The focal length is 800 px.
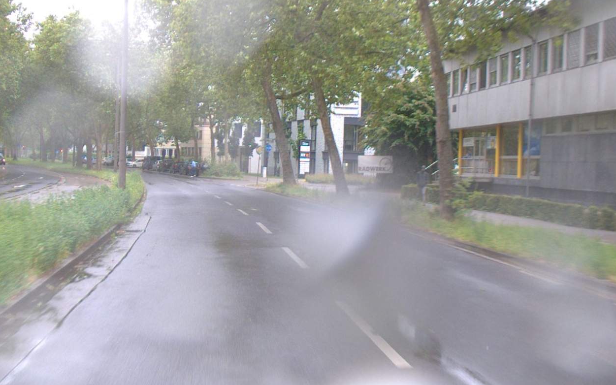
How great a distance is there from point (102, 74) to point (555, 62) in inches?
1782

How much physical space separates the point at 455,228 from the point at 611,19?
16.9 metres

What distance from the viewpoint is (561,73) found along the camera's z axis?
3538 cm

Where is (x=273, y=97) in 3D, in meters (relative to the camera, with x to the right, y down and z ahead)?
(-2.09, -5.41, 47.17)

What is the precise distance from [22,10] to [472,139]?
30.0 m

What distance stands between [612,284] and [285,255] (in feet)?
17.6

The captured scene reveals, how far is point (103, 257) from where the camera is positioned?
1508 centimetres

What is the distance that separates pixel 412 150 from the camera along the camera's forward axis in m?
57.5

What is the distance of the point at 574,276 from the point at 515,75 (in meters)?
30.5

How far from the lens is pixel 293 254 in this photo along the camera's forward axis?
14078 mm

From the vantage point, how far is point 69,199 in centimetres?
1666

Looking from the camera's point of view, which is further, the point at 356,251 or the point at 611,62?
the point at 611,62

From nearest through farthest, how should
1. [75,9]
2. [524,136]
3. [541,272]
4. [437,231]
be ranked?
[541,272] → [437,231] → [524,136] → [75,9]

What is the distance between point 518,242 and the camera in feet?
48.0

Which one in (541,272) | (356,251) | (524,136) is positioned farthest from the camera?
(524,136)

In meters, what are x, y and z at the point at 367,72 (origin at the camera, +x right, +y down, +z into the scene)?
(2.21, -4.29, 29.76)

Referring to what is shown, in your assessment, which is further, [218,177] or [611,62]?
[218,177]

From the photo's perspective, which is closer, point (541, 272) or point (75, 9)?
point (541, 272)

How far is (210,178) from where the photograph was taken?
76.1 meters

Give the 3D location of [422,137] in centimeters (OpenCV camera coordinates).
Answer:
(811, -373, 5694)

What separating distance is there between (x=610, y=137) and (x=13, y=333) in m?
28.8

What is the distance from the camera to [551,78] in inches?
1431

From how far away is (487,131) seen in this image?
4595 cm
